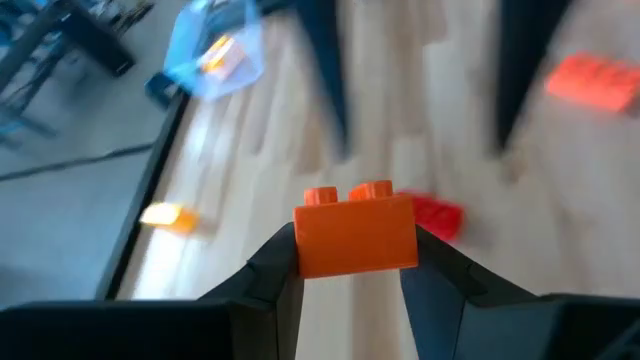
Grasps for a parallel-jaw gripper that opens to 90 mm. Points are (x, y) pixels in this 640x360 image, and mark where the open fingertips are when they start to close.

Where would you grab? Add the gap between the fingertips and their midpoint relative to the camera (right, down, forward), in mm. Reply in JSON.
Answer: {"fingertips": [[173, 204], [177, 239]], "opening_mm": 60, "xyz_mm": [-199, 52, 437]}

